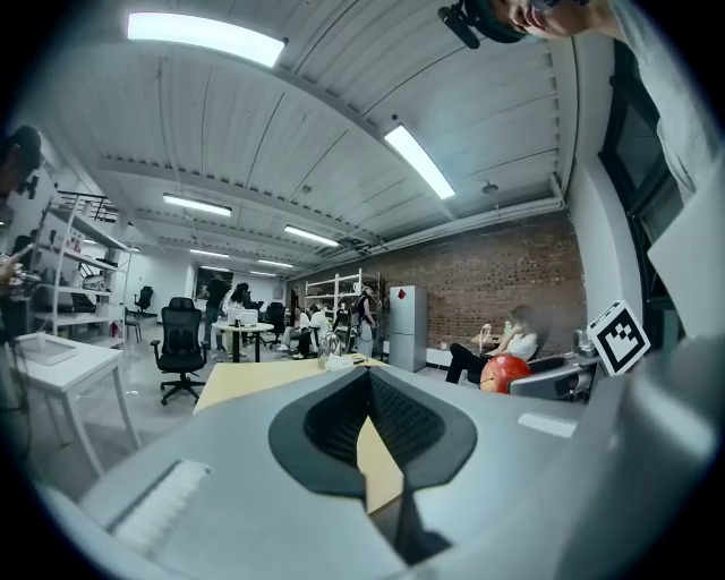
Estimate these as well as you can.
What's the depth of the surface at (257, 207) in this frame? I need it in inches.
Approx. 100.4 inches.
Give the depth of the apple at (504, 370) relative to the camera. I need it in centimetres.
Approx. 17.9 centimetres.
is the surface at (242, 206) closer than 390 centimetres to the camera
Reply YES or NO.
YES.
